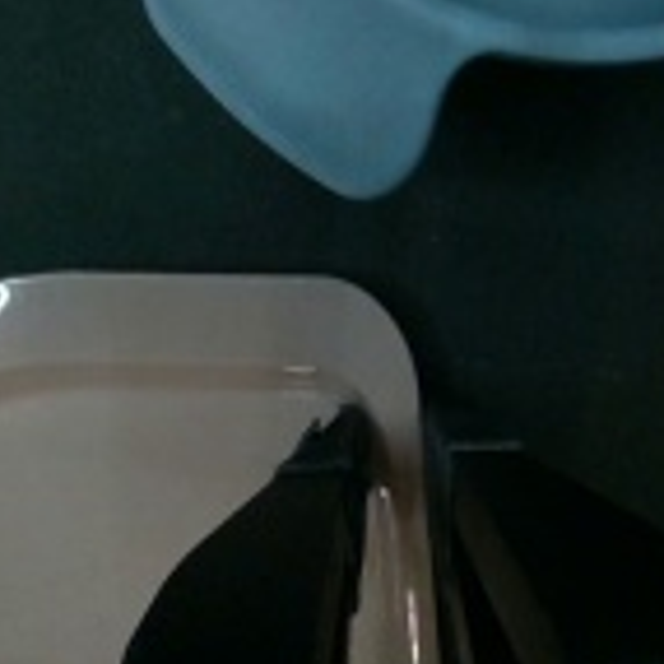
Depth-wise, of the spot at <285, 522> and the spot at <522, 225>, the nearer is the spot at <285, 522>.
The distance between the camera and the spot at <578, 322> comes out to 0.134m.
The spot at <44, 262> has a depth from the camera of 0.140m.
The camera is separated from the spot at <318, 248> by 0.135m.
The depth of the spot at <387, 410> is 0.134m.
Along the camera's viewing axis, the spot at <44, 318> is 0.140m out.
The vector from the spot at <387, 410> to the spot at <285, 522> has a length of 0.041m.
